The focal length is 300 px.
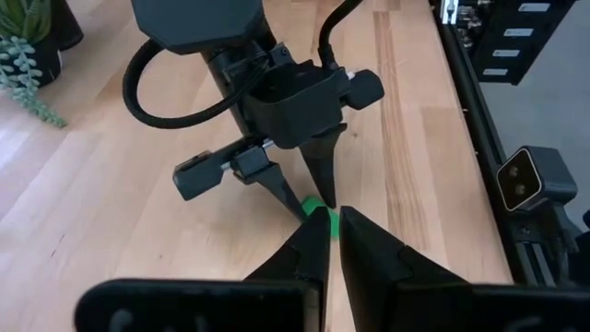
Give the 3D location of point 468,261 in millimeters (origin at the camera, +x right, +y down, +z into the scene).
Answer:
(145, 78, 251)

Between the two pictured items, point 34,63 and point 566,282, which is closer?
point 566,282

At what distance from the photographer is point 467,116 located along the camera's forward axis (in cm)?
35.8

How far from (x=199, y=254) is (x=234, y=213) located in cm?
4.8

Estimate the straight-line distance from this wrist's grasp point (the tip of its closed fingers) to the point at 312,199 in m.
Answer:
0.179

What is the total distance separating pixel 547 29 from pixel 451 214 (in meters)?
0.516

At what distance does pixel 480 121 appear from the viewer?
346mm

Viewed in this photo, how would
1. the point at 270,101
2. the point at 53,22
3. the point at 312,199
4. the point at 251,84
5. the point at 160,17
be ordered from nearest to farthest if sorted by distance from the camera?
the point at 160,17 → the point at 270,101 → the point at 251,84 → the point at 312,199 → the point at 53,22

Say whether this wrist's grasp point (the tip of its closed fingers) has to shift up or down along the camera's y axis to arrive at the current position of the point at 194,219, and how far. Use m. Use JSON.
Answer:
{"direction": "down", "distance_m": 0.029}

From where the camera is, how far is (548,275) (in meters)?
0.230

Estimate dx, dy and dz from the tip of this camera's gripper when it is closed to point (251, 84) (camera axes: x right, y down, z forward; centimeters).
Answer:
(-4.3, -7.8, 9.9)

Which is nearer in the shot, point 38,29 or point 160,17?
point 160,17

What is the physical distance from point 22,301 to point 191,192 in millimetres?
182

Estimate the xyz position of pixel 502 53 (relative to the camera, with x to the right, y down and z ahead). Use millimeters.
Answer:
(412, -234, 595)

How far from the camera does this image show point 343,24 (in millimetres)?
488

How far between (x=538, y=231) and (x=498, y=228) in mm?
32

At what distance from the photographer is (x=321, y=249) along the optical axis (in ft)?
0.233

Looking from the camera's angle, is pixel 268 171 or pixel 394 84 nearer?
pixel 268 171

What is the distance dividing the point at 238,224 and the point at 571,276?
0.263 metres

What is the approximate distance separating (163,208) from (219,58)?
163mm

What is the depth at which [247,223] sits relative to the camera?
0.921ft

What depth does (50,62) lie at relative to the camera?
1.339 ft

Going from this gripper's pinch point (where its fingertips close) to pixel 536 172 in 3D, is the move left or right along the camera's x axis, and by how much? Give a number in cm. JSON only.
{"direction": "right", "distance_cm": 17.7}

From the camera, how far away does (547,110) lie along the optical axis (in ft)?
4.122

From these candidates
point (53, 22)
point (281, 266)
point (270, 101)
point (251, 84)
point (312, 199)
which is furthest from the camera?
point (53, 22)

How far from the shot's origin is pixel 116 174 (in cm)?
32.2

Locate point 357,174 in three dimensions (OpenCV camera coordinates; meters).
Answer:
(0.061, 0.006, 0.308)
